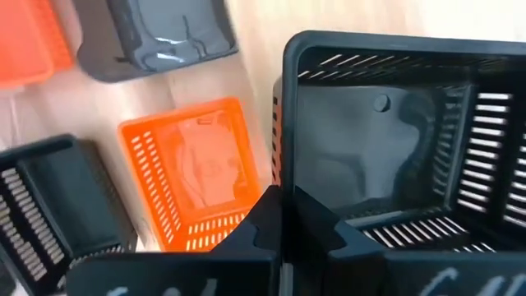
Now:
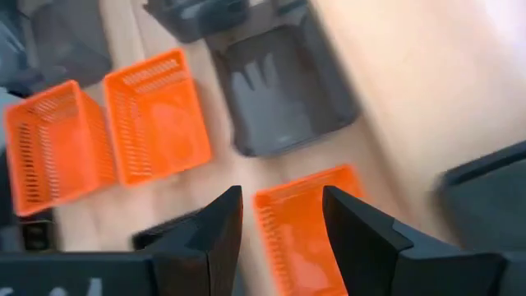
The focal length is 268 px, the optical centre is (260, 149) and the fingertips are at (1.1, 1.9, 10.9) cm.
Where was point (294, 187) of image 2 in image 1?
[172, 117]
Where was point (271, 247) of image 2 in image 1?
[146, 176]
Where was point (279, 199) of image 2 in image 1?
[154, 127]
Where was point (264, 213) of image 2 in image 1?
[135, 144]
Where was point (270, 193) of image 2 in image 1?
[143, 124]
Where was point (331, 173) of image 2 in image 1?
[218, 106]
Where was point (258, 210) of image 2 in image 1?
[127, 141]
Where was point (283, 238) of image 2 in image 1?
[163, 164]
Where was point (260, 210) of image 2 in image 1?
[129, 142]
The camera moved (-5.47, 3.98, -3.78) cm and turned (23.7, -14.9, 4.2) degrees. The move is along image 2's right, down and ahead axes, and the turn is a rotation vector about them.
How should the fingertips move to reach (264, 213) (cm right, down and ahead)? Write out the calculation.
Match in image 1: (135, 144)
Lens distortion: small
Without the rotation = (135, 144) rotated by (-23.7, 14.9, -4.2) degrees = (210, 264)
Shift in x = 210 - 264 = -54 px
Pixels from centre = 210 - 260 = -50 px
Depth = (focal length * move right - pixels from centre * move ahead) / shift = (268 * (-5.47) - (-50) * (-3.78)) / (-54) = (-1465.96 - 189) / (-54) = -1654.96 / (-54) = 30.6 cm
Right of the camera = (x - centre x) * depth / focal length = (264 - 260) * 30.6 / 268 = 0.5 cm
Down from the camera = (y - centre y) * depth / focal length = (213 - 149) * 30.6 / 268 = 7.3 cm
From the fingertips = (right, down, depth) - fingertips = (0.5, 7.3, 30.6) - (1.1, 1.9, 10.9) = (-0.6, 5.4, 19.7) cm
Between the fingers? no
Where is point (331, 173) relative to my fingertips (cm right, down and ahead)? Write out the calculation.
Match in image 1: (218, 106)
Lens distortion: small
Without the rotation = (218, 106) rotated by (-23.7, 14.9, -4.2) degrees = (290, 220)
Shift in y = 220 - 173 = 47 px
Pixels from centre = 220 - 149 = 71 px
Depth = (focal length * move down - pixels from centre * move ahead) / shift = (268 * 3.98 - 71 * (-3.78)) / 47 = (1066.64 - (-268.38)) / 47 = 1335.02 / 47 = 28.4 cm
Right of the camera = (x - centre x) * depth / focal length = (331 - 260) * 28.4 / 268 = 7.5 cm
Down from the camera = (y - centre y) * depth / focal length = (173 - 149) * 28.4 / 268 = 2.5 cm
From the fingertips = (right, down, depth) - fingertips = (7.5, 2.5, 28.4) - (1.1, 1.9, 10.9) = (6.4, 0.6, 17.5) cm
Between the fingers? no
